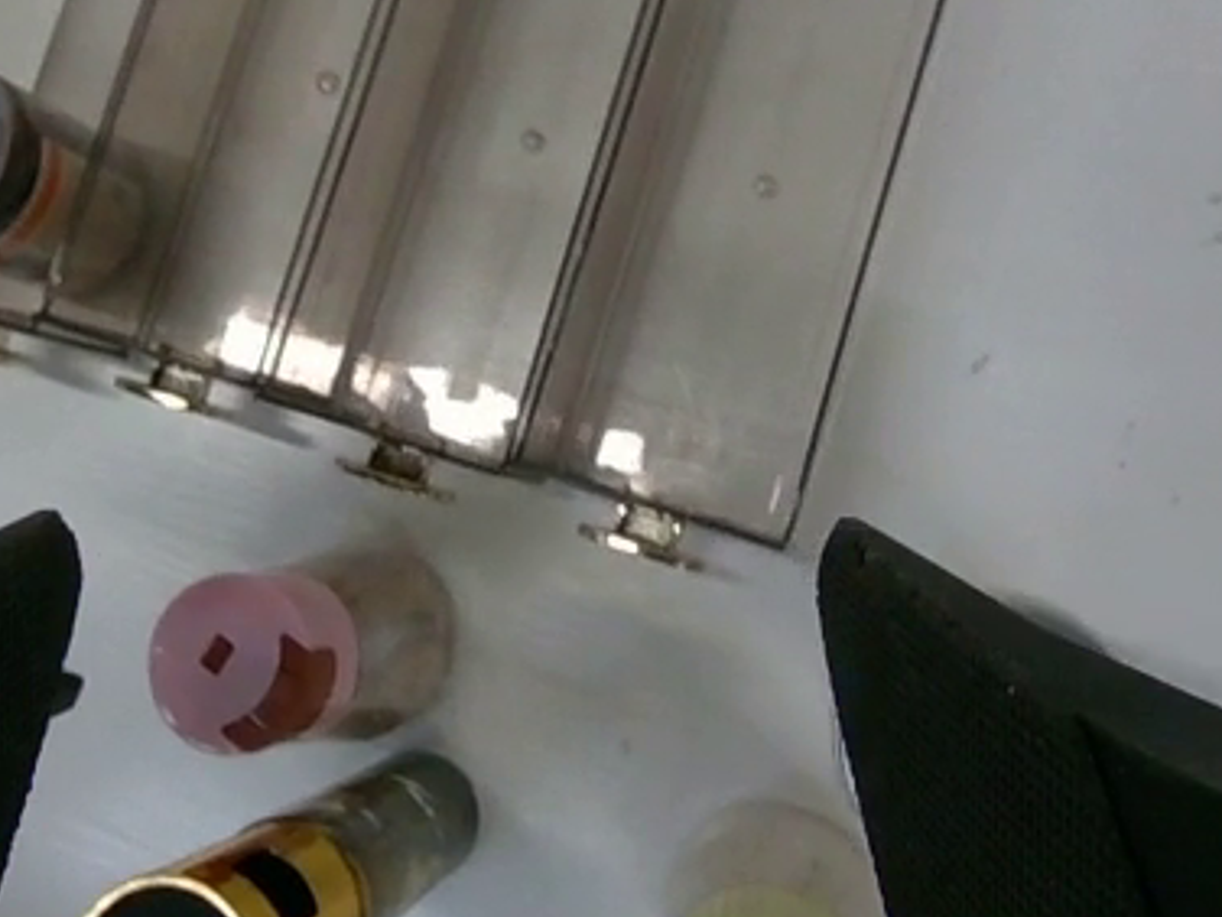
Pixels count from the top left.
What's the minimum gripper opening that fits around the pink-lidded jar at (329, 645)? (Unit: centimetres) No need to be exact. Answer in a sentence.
The real-world width of the pink-lidded jar at (329, 645) is close to 4 centimetres.
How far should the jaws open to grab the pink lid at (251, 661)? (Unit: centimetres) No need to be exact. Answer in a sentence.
Measured across, the pink lid at (251, 661) comes to 5 centimetres.
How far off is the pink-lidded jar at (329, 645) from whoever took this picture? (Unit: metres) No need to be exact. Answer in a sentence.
The distance from the camera to the pink-lidded jar at (329, 645) is 0.33 metres.
